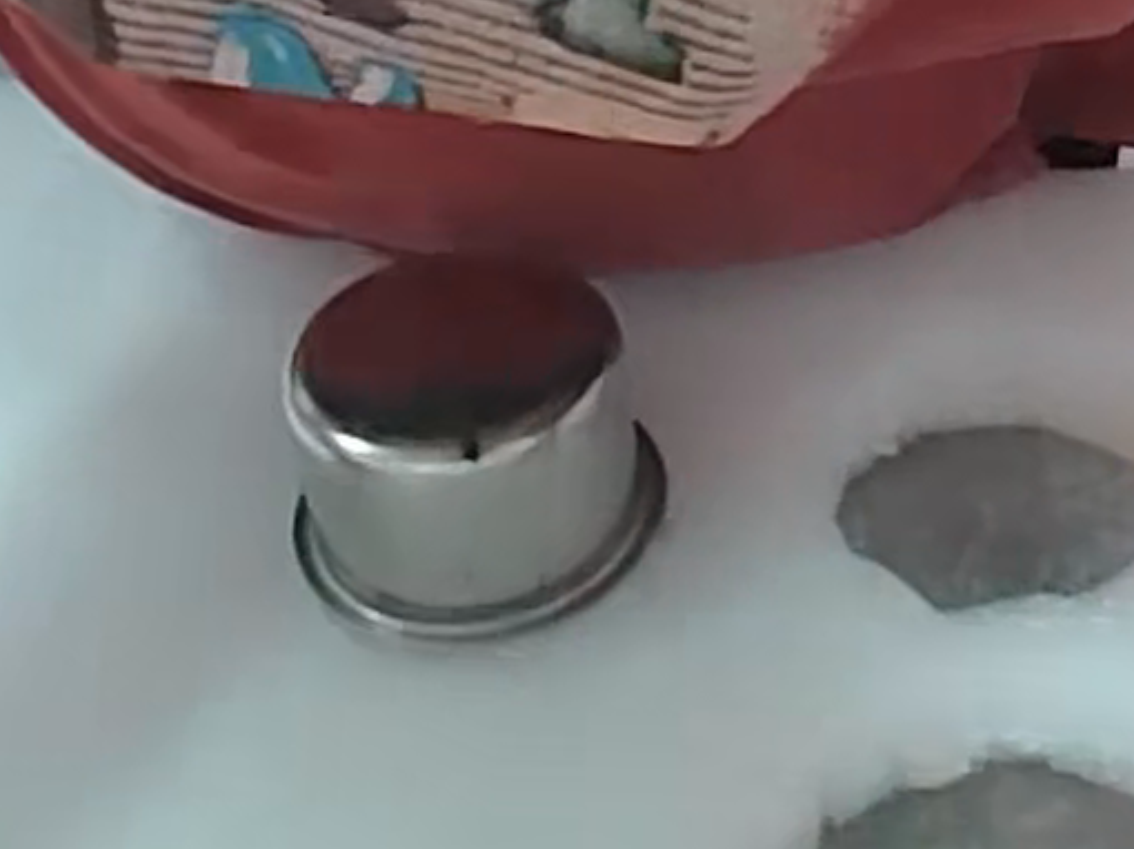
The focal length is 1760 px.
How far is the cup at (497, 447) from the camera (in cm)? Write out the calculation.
Opposite edges: (295, 447), (658, 449)
True size: about 7.6 cm
Size in the image = sqrt((658 - 295)^2 + (449 - 447)^2) = 363 px
Distance = focal length * true size / size in the image = 1760 * 7.6 / 363 = 36.8 cm
